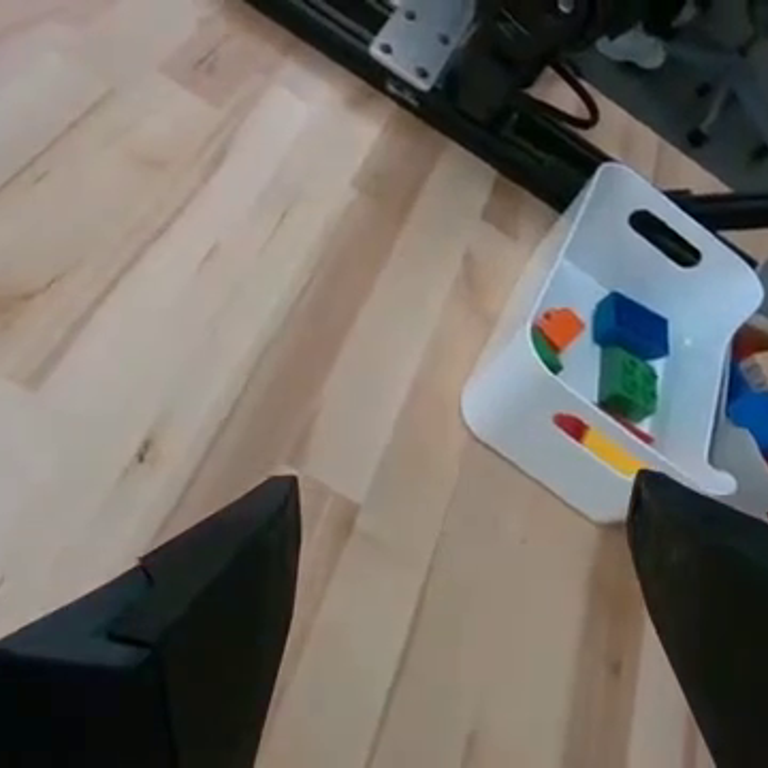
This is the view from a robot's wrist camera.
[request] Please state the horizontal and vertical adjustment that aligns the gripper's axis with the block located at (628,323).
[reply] Shift 144 millimeters to the right and 61 millimeters down.
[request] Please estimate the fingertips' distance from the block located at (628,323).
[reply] That's about 391 millimeters.
